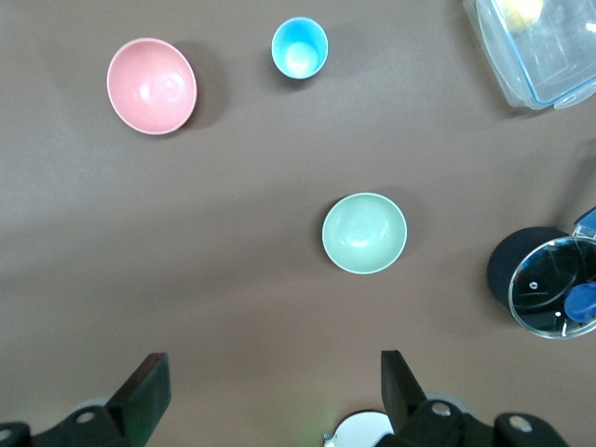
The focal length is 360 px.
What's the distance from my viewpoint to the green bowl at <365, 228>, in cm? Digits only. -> 62.9
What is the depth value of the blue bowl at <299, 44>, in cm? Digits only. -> 55.1
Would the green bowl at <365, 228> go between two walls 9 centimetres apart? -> Nope
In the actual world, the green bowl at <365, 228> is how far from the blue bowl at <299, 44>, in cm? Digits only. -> 31.6
